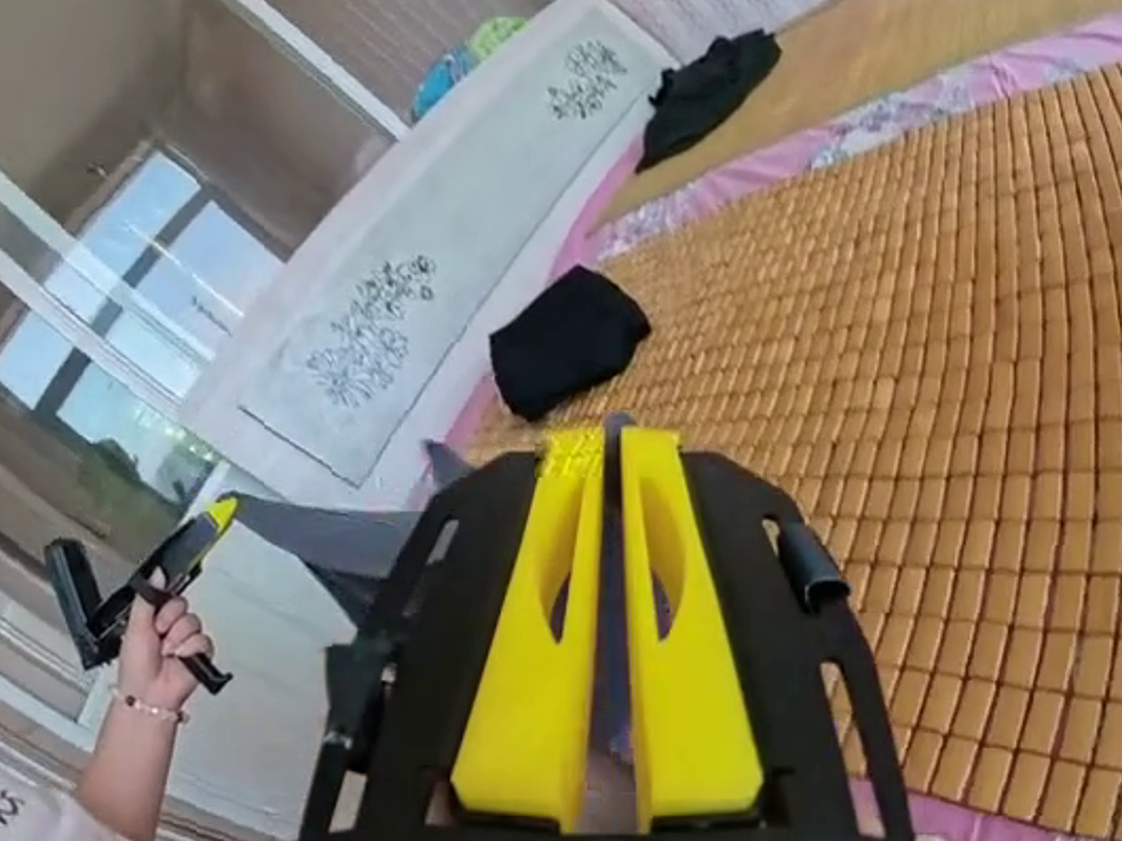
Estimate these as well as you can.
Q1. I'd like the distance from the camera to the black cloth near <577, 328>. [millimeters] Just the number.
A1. 966

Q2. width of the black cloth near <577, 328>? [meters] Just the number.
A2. 0.268

